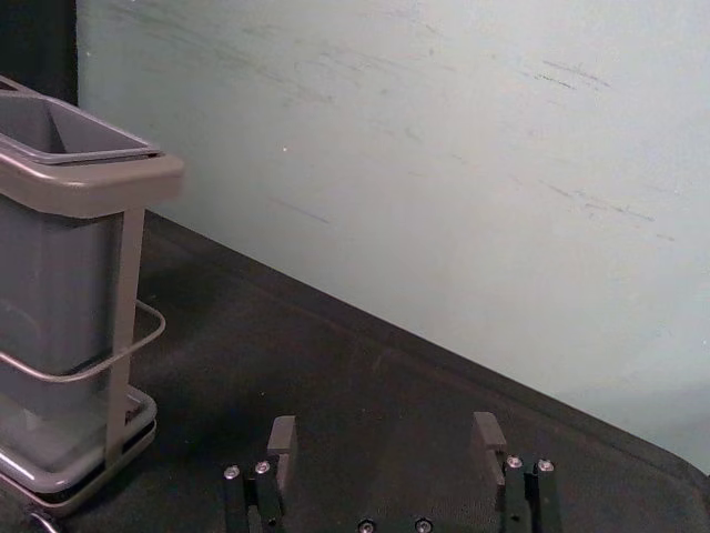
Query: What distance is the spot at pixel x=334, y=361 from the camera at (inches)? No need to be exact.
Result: Its depth is about 14 in.
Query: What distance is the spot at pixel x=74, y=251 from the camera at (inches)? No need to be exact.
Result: Its depth is about 6 in.
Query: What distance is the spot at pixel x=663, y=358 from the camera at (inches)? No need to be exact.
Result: Its depth is about 25 in.
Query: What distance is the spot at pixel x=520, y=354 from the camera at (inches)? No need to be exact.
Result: Its depth is about 28 in.
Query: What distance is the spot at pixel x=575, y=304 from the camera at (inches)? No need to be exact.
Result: Its depth is about 26 in.
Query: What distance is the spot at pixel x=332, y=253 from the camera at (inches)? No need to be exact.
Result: Its depth is about 30 in.
